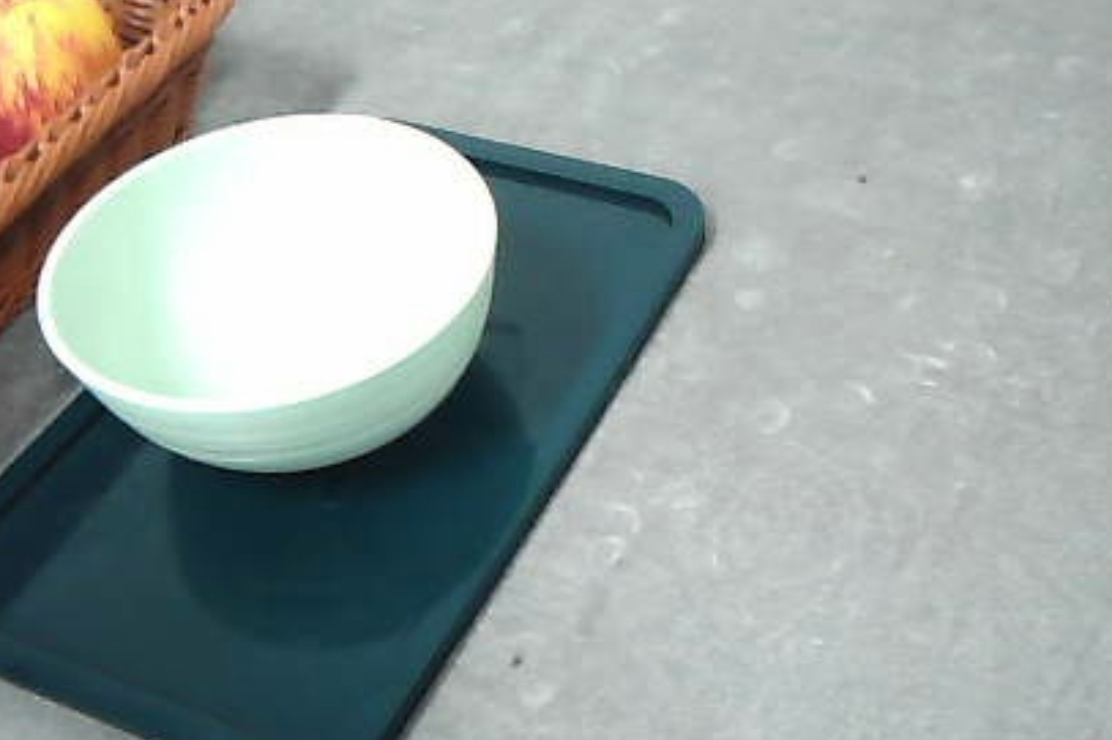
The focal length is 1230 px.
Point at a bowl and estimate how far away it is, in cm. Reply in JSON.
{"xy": [269, 296], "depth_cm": 41.6}
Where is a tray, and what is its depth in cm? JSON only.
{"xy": [263, 623], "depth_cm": 35.5}
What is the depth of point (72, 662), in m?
0.350
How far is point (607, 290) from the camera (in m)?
0.432
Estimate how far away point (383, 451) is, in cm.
39.4
